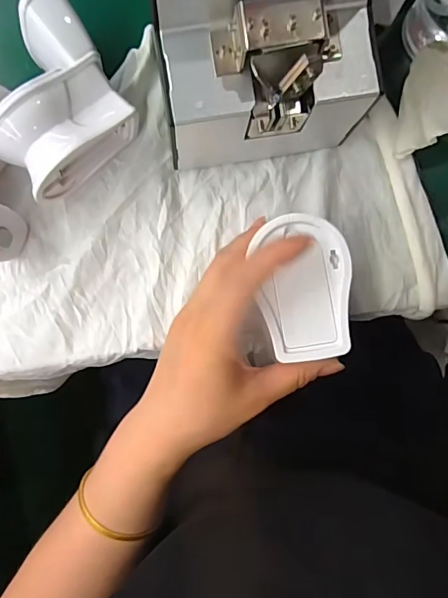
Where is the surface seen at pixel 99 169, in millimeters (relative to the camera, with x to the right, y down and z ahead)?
(-94, -96, 328)

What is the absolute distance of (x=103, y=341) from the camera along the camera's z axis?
1.072ft

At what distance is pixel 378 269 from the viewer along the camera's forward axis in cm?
34.4

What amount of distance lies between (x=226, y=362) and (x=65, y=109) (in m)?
0.193

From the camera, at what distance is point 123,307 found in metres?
0.329

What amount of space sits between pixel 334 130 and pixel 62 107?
0.196 metres

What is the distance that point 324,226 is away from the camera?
0.275 metres

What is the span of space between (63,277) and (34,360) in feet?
0.219

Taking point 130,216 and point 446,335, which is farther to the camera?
point 446,335

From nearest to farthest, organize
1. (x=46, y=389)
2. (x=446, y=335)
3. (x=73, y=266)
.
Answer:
(x=73, y=266) → (x=46, y=389) → (x=446, y=335)

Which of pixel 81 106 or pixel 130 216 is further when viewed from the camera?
pixel 130 216

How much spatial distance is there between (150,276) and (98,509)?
16.6 centimetres

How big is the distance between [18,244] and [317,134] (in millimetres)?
236

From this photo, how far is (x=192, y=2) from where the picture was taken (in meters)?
0.245

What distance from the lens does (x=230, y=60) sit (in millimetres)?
260

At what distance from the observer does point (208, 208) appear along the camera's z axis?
1.109 feet

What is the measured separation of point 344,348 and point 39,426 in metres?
0.917

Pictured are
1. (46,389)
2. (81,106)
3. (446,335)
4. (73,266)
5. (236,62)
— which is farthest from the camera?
(446,335)

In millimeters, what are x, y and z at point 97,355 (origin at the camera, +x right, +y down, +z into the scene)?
(-97, 44, 329)

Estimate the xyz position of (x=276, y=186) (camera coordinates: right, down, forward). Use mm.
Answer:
(39, -85, 343)

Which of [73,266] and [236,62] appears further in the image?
[73,266]

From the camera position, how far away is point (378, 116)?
0.342m

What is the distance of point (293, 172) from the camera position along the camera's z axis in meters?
0.345
